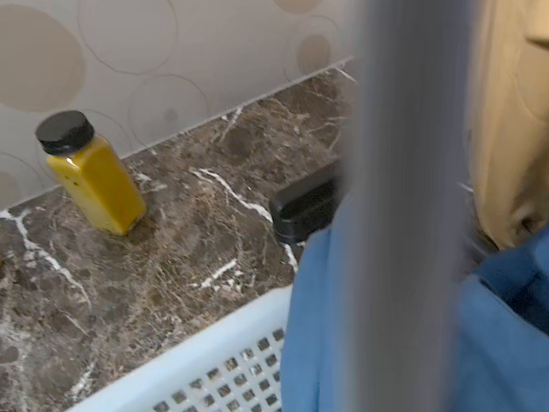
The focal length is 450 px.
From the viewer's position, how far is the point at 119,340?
1.344ft

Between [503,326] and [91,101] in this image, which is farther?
[91,101]

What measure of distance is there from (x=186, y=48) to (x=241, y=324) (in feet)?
1.489

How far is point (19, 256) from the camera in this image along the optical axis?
20.18 inches

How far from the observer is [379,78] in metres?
0.073

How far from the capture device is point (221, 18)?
635 millimetres

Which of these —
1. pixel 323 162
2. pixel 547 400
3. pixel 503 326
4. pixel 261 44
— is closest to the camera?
pixel 547 400

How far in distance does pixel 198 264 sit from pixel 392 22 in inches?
15.59

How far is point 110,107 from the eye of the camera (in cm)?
63.6

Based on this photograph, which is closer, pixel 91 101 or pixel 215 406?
pixel 215 406

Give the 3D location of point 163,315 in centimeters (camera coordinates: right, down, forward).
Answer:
(-9.2, 9.2, 41.7)

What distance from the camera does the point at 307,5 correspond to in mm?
670

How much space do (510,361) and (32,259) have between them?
47.0cm

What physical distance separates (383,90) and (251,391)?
23.8 cm

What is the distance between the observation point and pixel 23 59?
1.887 feet

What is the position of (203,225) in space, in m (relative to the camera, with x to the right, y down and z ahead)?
(-0.066, 0.021, 0.485)

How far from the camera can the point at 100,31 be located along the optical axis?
1.937 ft
